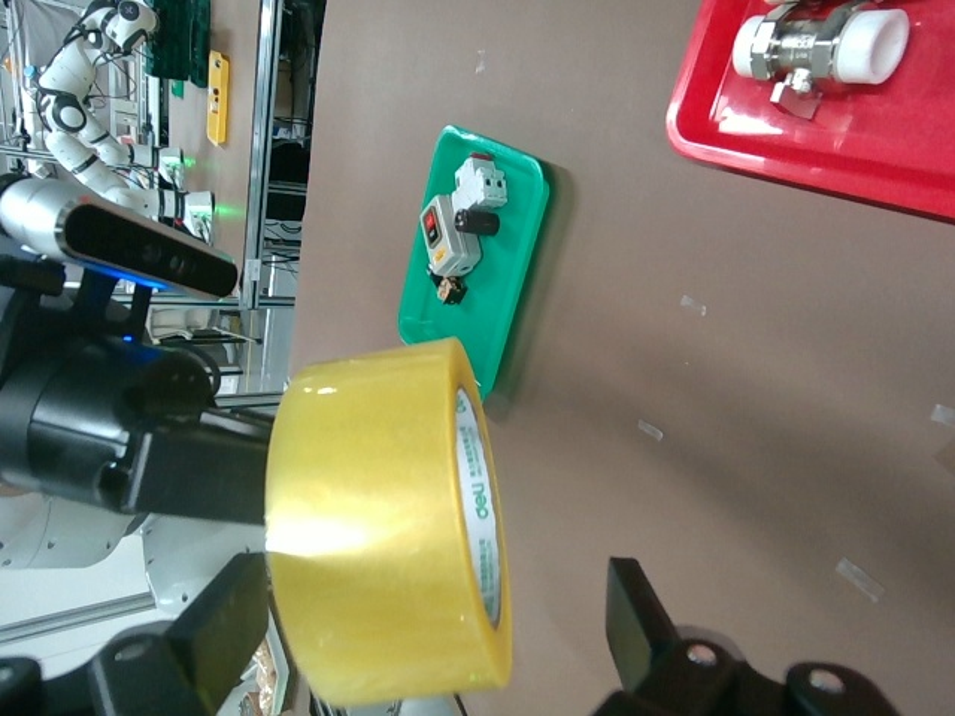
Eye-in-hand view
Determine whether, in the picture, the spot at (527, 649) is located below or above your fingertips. below
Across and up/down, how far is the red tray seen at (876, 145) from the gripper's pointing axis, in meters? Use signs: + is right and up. (0.280, 0.178)
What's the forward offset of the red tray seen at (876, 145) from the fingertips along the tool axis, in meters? 0.242
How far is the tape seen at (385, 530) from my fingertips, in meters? 0.045
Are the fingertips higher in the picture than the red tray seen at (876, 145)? no
